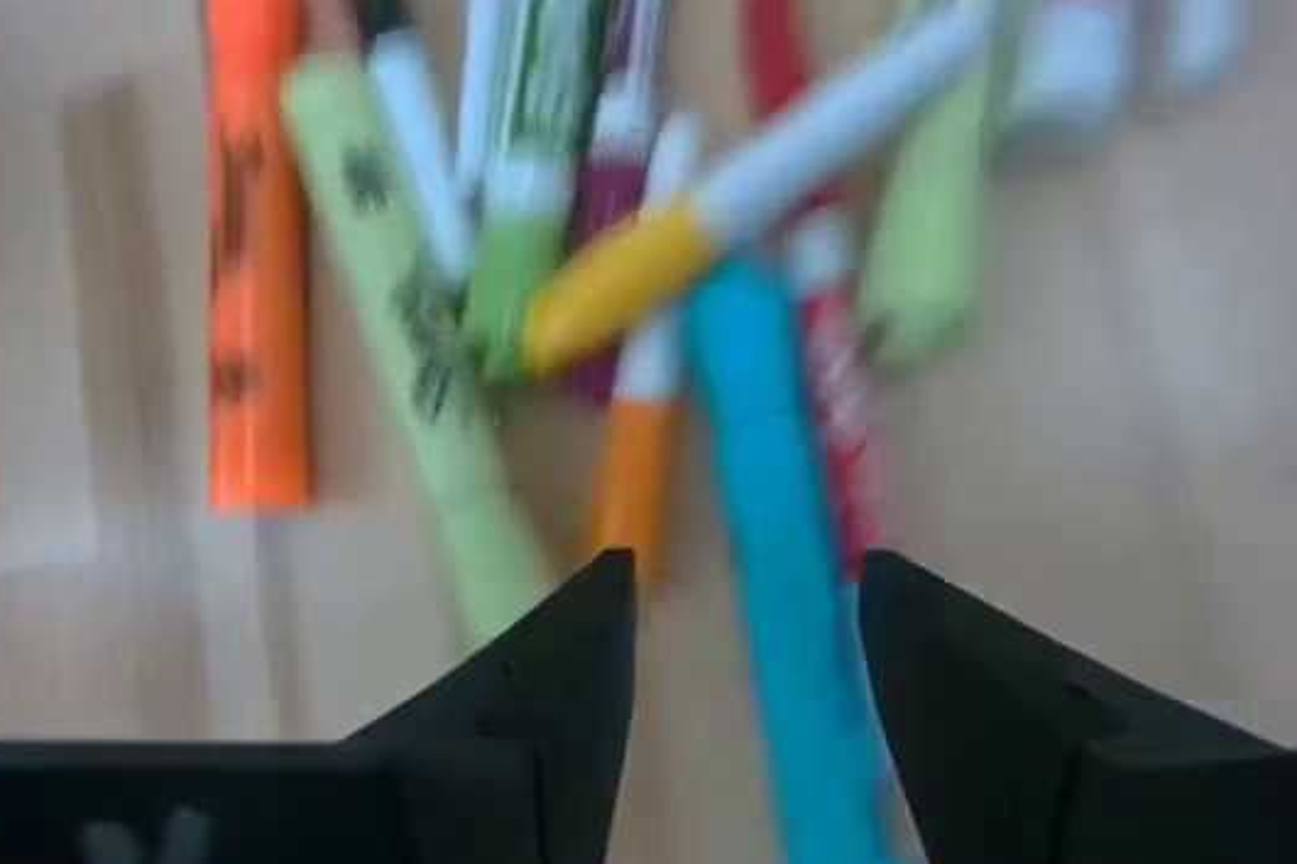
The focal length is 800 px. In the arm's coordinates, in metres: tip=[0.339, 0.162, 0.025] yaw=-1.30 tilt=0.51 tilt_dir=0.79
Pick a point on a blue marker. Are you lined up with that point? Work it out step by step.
Blue marker: at (774, 547)
Where the gripper would land: (772, 565)
Error right in the image ≈ 0.000 m
Error up in the image ≈ 0.003 m
Image right, in the arm's axes = (cos(yaw), sin(yaw)) = (cos(-1.30), sin(-1.30)) = (0.267, -0.964)
Image up, in the arm's axes = (-sin(yaw), cos(yaw)) = (0.964, 0.267)
Move = error right × image right + error up × image up = 0.000 × (0.267, -0.964) + 0.003 × (0.964, 0.267) = (0.003, 0.001) m
Goal = tip + move = (0.339, 0.162) + (0.003, 0.001) = (0.342, 0.163) m
Length of the move = √(0.003² + 0.001²) = 0.003 m
Lined up (within 0.02 m)? 0.003 < 0.02, so yes
